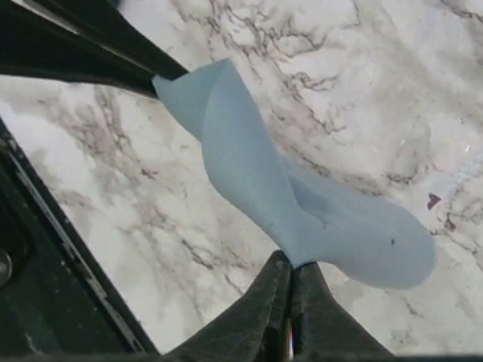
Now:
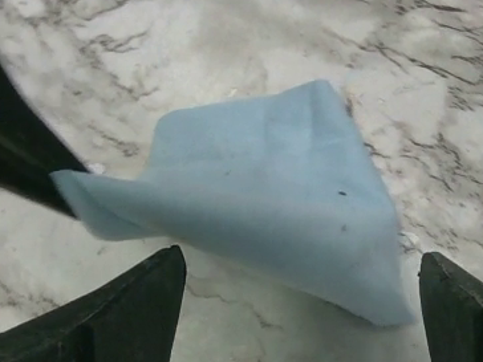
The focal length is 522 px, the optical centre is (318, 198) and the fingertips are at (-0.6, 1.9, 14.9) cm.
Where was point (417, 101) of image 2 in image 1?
out of view
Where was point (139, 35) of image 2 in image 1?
[331, 78]
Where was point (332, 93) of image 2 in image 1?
[478, 158]
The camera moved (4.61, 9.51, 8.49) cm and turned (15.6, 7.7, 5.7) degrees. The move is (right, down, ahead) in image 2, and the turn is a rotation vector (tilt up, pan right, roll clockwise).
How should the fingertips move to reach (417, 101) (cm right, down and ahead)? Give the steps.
Same point in image 1: out of view, so can't triangulate
Depth ≈ 20.6 cm
Right of the camera = (x - centre x) * depth / focal length = (417 - 318) * 20.6 / 522 = 3.9 cm
Down from the camera = (y - centre y) * depth / focal length = (101 - 198) * 20.6 / 522 = -3.8 cm
Offset = (right, down, depth) - fingertips = (3.9, -3.8, 20.6) - (-0.6, 1.9, 14.9) = (4.5, -5.7, 5.7) cm
Between the fingers? no
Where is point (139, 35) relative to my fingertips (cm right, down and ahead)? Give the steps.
Same point in image 1: (331, 78)
Lens distortion: small
Corrected for the turn = (331, 78) rotated by (-15.6, -7.7, -5.7) degrees = (256, 225)
Disparity in y = 225 - 35 = 190 px
Pixels from centre = 225 - 198 = 27 px
Depth = (focal length * move down - pixels from centre * move ahead) / disparity = (522 * 9.51 - 27 * 8.49) / 190 = (4964.22 - 229.23) / 190 = 4734.99 / 190 = 24.9 cm
Right of the camera = (x - centre x) * depth / focal length = (139 - 318) * 24.9 / 522 = -8.5 cm
Down from the camera = (y - centre y) * depth / focal length = (35 - 198) * 24.9 / 522 = -7.8 cm
Offset = (right, down, depth) - fingertips = (-8.5, -7.8, 24.9) - (-0.6, 1.9, 14.9) = (-7.9, -9.7, 10.0) cm
Between the fingers? no
